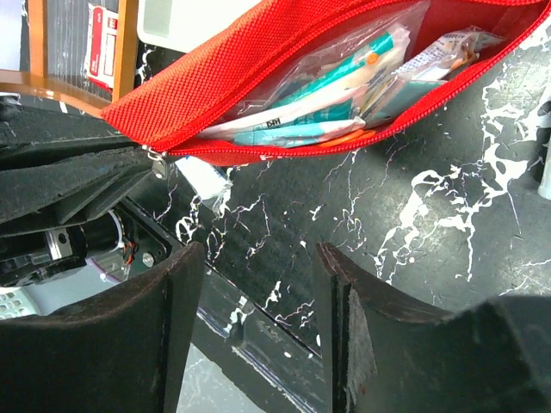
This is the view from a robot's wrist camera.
(1) From the camera, how far is the red pouch at (284, 43)?
Solution: 131mm.
(2) From the camera, how far is the spot at (380, 378)?
Solution: 64mm.
(3) From the camera, how far is the spot at (367, 294)?
Solution: 85mm.
(4) From the camera, how far is the spot at (100, 98)?
Solution: 410mm.
(5) From the camera, how far is the spot at (422, 205)?
Solution: 263mm.
